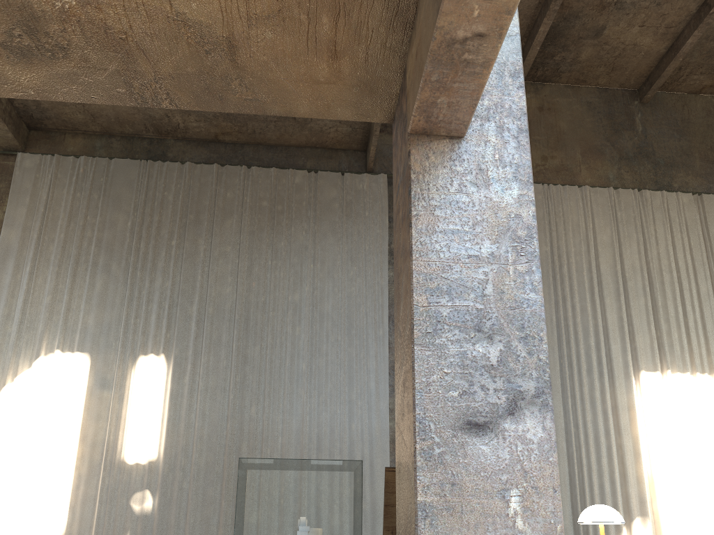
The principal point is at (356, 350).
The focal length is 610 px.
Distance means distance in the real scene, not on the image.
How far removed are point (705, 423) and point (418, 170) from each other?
1116 cm

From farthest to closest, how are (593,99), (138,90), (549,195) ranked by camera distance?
(593,99) → (549,195) → (138,90)

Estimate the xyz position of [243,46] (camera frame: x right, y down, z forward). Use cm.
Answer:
(-67, -179, 361)

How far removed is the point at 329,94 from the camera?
157 inches

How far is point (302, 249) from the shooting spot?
41.1 ft

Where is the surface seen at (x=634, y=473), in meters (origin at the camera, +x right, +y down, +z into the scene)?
(5.31, 2.36, 11.74)

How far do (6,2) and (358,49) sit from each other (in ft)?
6.35

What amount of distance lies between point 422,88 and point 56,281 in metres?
10.6

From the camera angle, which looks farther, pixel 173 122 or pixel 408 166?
pixel 173 122

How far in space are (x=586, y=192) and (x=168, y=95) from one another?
11548mm

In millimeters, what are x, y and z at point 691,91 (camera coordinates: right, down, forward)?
(8076, -6254, 14802)

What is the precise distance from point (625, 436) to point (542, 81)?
8506mm

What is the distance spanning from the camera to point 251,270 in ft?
40.3

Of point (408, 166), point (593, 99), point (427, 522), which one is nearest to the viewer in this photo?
point (427, 522)

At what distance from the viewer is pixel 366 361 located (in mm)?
11973

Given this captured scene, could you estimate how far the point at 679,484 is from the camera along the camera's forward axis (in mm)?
11782

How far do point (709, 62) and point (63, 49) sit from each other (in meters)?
14.9

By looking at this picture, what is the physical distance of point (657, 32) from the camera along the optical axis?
43.0 ft

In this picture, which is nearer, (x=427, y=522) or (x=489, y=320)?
(x=427, y=522)

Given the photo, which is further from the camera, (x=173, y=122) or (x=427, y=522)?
(x=173, y=122)

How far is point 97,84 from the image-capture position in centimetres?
393

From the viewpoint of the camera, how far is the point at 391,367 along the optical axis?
1212cm

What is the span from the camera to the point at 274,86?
393 cm
